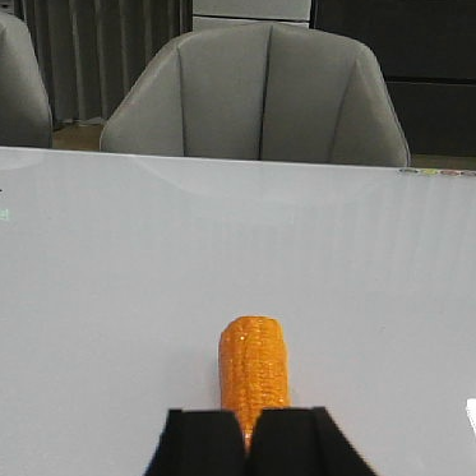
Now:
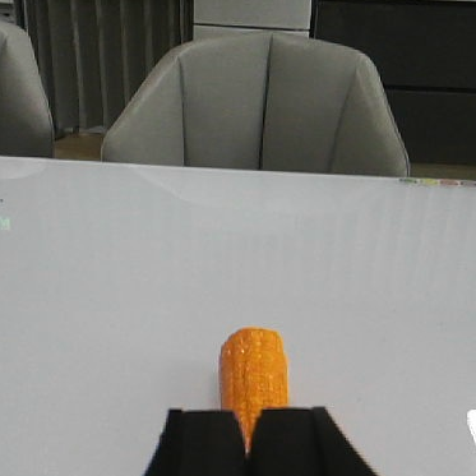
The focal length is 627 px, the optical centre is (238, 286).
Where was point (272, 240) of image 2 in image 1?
[272, 230]
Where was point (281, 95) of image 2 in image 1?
[281, 85]
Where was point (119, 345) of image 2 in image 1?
[118, 333]
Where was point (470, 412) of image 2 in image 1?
[469, 401]
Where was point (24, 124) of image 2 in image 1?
[23, 115]
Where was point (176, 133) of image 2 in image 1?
[176, 123]
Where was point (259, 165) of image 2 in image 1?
[259, 155]
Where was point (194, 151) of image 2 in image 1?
[193, 141]
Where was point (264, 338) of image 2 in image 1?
[264, 326]
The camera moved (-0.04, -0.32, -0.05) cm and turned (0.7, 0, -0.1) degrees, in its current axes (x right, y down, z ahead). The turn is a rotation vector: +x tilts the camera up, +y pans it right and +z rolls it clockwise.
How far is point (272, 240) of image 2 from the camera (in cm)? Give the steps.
In image 1: (272, 230)
Lens distortion: small
With the camera's turn undone = (272, 230) rotated by (-0.7, 0, 0.1) degrees = (272, 238)
Shift in y = 238 - 240 = -2 px, too small to triangulate
Estimated depth ≈ 66.8 cm
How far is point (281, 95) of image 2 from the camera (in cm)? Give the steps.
In image 1: (281, 85)
Lens distortion: small
With the camera's turn undone = (281, 85) rotated by (-0.7, 0, 0.1) degrees = (281, 93)
Shift in y = 93 - 95 = -2 px, too small to triangulate
Estimated depth ≈ 103.5 cm
